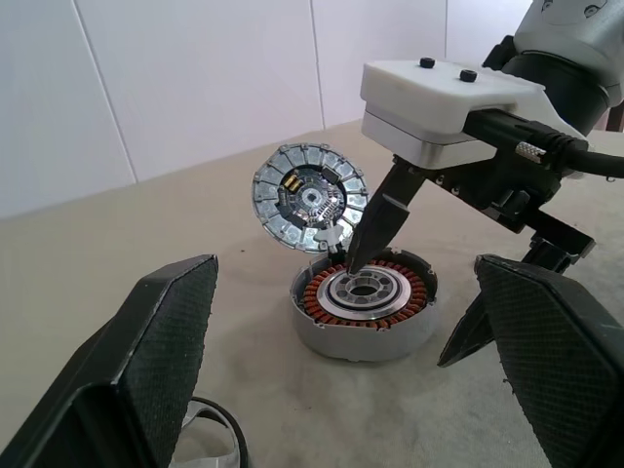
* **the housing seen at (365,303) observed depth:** 22.7 centimeters
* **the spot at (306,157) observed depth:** 23.4 centimeters
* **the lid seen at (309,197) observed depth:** 24.6 centimeters
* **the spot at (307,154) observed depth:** 23.4 centimeters
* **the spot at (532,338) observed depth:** 7.6 centimeters
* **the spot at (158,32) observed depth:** 53.5 centimeters
